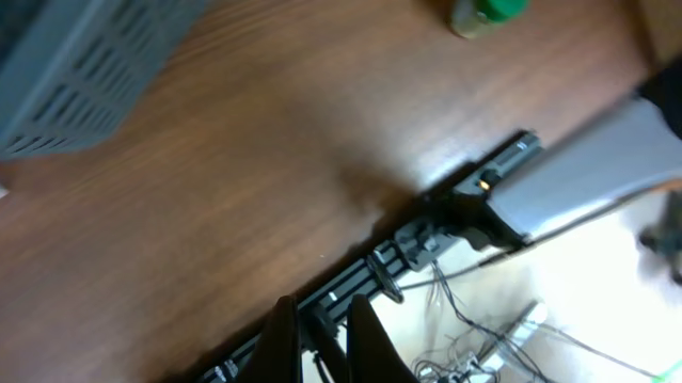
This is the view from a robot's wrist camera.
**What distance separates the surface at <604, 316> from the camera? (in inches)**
25.1 in.

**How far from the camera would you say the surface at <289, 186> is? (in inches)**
17.9 in.

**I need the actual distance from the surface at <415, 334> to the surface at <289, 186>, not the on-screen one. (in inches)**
11.4 in.

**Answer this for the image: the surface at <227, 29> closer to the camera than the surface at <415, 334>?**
Yes.

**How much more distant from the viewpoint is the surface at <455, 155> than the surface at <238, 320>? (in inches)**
3.5 in.

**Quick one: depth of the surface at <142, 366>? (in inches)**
16.0 in.

